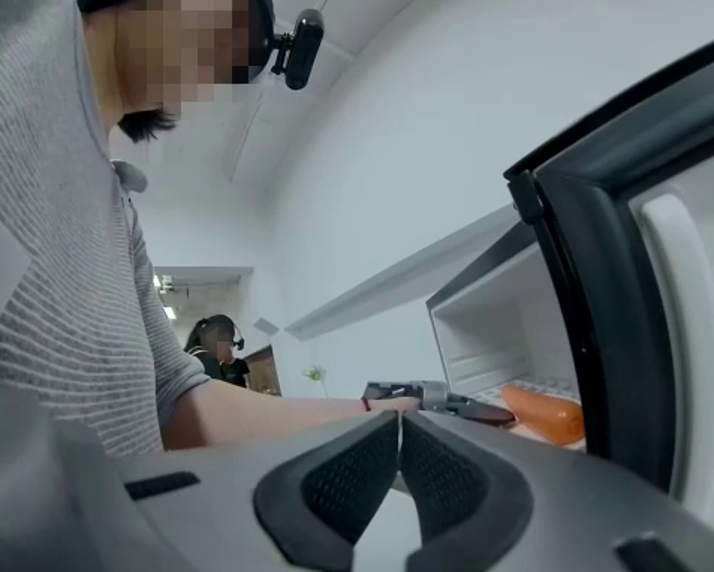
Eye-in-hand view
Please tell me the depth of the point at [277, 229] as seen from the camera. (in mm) 2254
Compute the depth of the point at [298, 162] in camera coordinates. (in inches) 74.0
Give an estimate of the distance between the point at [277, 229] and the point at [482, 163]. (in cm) 201.4
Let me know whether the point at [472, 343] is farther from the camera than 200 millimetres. yes
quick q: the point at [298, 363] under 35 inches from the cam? no
